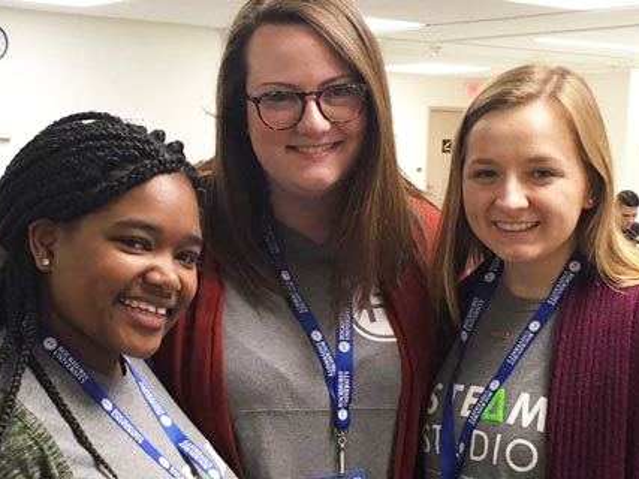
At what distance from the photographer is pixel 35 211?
3.44ft

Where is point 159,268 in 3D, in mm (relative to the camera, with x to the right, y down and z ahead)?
(-162, 30, 1075)

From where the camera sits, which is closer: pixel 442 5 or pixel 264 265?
pixel 264 265

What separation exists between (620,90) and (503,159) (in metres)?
14.0

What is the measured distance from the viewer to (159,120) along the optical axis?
1059 centimetres

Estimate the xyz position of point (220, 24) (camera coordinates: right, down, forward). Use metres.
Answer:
(-0.98, -2.12, 10.52)

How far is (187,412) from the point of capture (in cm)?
140

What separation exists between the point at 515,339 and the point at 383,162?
0.98ft

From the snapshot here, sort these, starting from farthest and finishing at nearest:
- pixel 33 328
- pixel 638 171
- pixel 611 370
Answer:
pixel 638 171
pixel 611 370
pixel 33 328

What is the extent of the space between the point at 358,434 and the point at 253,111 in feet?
1.50

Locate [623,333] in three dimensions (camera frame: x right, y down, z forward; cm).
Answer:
(37, 11, 132)

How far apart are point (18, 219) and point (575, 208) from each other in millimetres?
703

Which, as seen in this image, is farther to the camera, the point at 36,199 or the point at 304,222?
the point at 304,222

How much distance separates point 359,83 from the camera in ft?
4.71

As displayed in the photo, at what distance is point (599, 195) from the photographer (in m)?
1.42

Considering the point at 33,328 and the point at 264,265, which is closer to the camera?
the point at 33,328

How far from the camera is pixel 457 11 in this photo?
924 centimetres

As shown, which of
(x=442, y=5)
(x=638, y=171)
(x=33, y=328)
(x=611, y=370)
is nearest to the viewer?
(x=33, y=328)

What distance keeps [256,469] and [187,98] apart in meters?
9.59

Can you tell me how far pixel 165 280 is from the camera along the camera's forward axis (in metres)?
1.08

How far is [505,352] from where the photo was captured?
141cm

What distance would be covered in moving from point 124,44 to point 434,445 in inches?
367

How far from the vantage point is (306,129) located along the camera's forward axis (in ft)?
4.60
